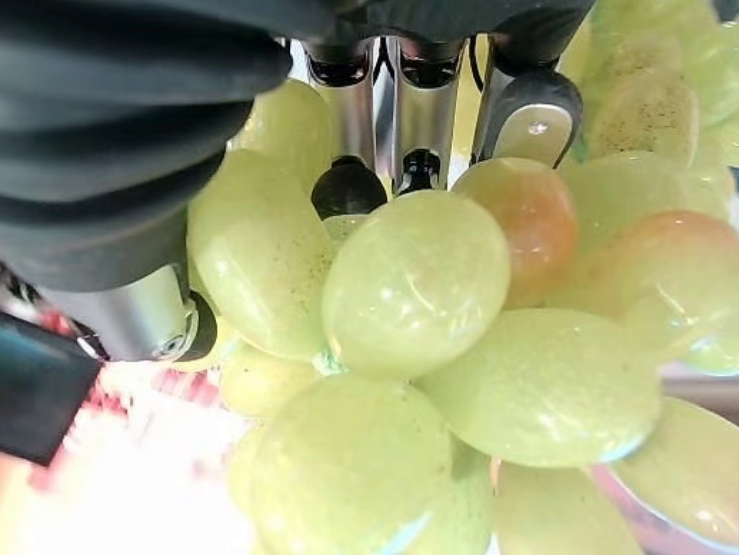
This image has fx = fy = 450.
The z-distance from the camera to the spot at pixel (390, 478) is 6 cm.
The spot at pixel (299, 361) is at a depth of 8 cm.
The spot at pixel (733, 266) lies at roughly 7 cm from the camera.
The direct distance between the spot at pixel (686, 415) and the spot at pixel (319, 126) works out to 10 cm.
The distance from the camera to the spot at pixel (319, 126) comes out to 11 cm.
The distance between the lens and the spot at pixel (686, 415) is 7 cm.
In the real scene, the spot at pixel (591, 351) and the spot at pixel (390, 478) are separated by 3 cm, point to point.
